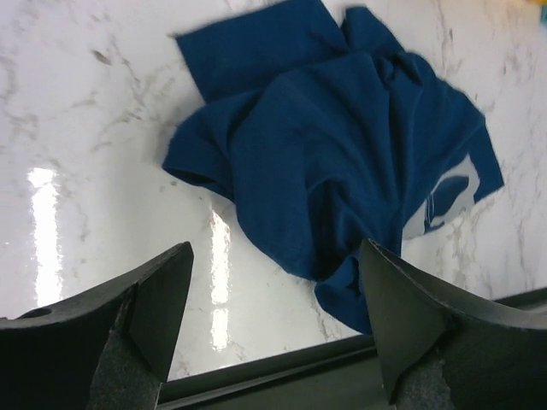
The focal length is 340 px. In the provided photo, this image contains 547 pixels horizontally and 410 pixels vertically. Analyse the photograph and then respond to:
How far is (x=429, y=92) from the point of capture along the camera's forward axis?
0.365 m

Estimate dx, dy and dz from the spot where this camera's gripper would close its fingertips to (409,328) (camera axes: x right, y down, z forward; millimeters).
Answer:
(38, 15, -57)

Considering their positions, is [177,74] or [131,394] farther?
[177,74]

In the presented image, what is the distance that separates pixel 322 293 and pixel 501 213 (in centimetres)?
37.0

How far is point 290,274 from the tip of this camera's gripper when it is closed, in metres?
0.214

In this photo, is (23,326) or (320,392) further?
(320,392)

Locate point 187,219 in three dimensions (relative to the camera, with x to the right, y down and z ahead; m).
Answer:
(-0.082, 0.011, 0.301)

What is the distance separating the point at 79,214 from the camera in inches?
10.30

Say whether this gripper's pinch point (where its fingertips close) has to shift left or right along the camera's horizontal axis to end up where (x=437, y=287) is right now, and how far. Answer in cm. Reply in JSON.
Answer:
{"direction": "right", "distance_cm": 4.5}

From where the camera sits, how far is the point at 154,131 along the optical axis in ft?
0.924

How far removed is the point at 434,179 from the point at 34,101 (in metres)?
0.391

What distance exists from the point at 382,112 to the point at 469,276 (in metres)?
0.326

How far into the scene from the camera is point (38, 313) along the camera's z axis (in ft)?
0.237

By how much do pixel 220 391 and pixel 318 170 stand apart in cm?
23.8

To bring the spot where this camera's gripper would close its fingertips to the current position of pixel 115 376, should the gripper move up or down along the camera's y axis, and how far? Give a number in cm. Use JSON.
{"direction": "down", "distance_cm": 2.2}

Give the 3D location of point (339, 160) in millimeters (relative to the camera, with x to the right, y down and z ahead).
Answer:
(58, -44, 316)

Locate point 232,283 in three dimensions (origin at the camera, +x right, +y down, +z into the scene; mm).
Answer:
(-44, 75, 327)

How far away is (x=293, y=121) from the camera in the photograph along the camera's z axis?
0.297 metres

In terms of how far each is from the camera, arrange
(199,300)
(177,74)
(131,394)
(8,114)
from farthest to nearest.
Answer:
(199,300)
(177,74)
(8,114)
(131,394)

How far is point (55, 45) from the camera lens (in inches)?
9.64

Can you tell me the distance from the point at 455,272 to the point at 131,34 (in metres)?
0.494

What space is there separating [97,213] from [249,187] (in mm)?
124

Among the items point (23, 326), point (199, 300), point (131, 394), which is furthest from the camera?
point (199, 300)

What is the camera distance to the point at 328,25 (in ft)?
1.107

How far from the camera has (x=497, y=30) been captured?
480 mm

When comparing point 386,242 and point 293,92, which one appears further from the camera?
point 386,242

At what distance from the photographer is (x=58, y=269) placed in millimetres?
259
